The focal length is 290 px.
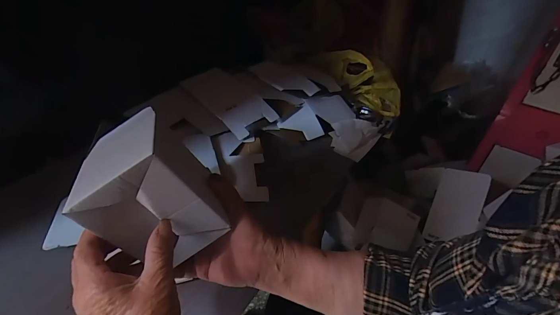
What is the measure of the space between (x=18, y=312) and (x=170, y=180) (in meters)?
0.29

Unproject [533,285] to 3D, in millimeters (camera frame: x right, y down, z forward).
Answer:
(139, 70, 160)

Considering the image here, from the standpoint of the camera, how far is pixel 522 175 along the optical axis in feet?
2.57

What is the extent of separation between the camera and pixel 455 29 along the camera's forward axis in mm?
1369

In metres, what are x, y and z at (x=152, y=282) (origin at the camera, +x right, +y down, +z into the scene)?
(-0.100, 0.098, 0.228)

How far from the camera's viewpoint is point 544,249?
0.536ft

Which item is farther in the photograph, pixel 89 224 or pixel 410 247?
pixel 410 247

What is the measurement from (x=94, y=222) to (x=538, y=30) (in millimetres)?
1365

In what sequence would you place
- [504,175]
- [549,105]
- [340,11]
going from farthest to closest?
[340,11], [504,175], [549,105]

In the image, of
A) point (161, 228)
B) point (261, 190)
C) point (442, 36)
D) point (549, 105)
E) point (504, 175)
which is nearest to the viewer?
point (161, 228)

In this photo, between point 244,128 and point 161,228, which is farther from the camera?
point 244,128

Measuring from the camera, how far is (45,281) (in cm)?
36.6

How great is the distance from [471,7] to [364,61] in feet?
3.07

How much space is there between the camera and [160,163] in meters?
0.24

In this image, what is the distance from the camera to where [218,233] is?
29.8 centimetres

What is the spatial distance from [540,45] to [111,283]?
3.000 feet

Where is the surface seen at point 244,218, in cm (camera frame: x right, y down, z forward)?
(-3.8, 6.5, 30.8)

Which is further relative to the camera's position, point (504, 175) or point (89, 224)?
point (504, 175)

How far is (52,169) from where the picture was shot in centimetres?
50.7

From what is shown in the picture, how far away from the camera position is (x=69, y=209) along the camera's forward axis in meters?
0.23

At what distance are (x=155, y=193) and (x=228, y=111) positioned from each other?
401mm

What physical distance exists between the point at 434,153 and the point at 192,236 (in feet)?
2.92

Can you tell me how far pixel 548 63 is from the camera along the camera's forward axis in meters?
0.67
